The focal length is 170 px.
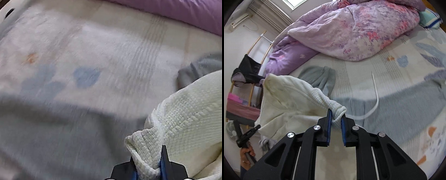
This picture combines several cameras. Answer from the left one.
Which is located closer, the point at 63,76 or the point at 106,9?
the point at 63,76

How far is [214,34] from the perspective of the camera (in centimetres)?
37.7

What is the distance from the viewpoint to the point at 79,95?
29.3 cm

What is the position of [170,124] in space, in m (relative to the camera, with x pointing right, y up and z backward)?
(0.045, -0.027, -0.123)

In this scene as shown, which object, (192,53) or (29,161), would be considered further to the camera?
(192,53)

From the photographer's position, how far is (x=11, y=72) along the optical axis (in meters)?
0.32

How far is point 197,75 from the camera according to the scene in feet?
0.99

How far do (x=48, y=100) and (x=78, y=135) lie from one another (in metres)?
0.09

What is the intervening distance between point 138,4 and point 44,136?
0.38 metres

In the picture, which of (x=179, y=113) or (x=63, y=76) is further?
(x=63, y=76)

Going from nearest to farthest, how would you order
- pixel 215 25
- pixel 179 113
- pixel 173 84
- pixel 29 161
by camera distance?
pixel 179 113, pixel 29 161, pixel 173 84, pixel 215 25

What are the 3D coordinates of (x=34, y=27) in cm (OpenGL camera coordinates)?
(-20.6, 16.5, -38.8)

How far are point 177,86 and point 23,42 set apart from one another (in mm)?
365

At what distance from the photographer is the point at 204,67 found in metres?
0.31

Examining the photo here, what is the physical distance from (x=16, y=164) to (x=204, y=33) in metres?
0.52

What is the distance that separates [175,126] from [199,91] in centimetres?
3.8

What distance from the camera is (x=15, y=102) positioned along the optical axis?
0.29 m

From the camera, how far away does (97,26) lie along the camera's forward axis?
1.261 ft

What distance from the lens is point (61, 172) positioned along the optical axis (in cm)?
23.3

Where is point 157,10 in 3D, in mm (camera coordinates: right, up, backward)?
(112, 213, -399)

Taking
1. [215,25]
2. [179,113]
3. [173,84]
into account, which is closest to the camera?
[179,113]

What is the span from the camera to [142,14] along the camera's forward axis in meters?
0.41

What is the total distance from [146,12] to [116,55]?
17.9 cm
